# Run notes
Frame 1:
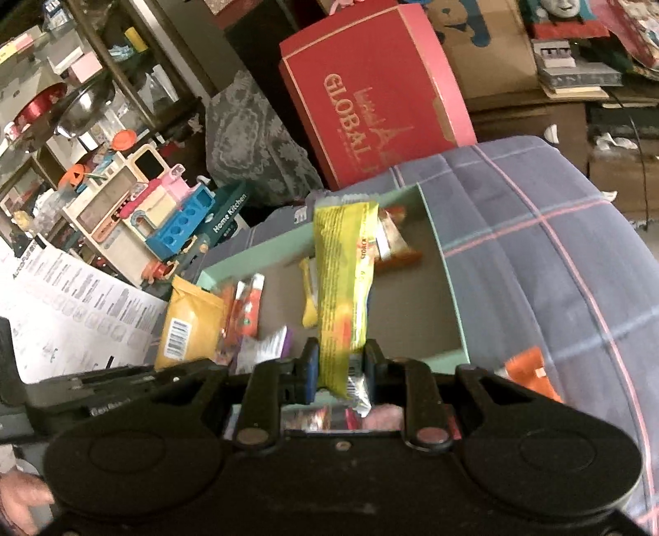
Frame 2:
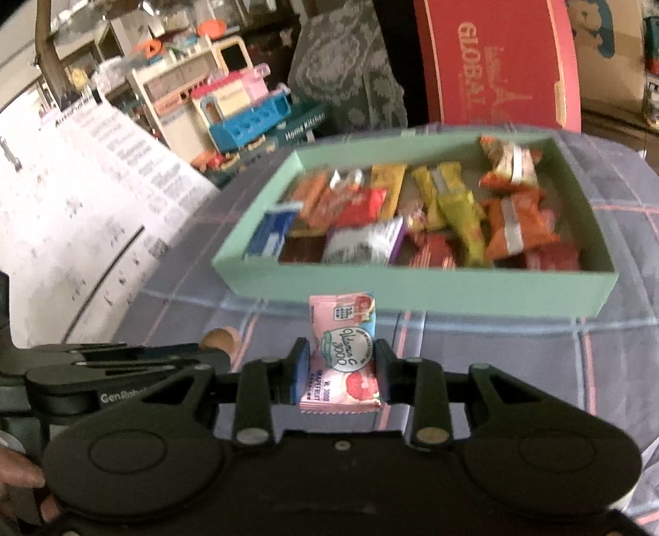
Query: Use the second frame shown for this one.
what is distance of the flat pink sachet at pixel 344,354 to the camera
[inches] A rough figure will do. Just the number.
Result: 5
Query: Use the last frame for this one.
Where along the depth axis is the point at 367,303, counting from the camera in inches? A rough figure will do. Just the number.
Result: 6
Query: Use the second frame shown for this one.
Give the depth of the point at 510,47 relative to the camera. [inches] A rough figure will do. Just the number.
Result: 16
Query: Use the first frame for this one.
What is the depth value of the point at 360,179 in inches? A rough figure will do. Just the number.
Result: 25
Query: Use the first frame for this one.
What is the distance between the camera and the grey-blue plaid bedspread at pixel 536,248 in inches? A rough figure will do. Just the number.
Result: 11
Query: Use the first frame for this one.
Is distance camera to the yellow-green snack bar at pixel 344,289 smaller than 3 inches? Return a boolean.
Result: false
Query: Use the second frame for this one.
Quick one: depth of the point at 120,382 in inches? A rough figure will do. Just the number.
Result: 4
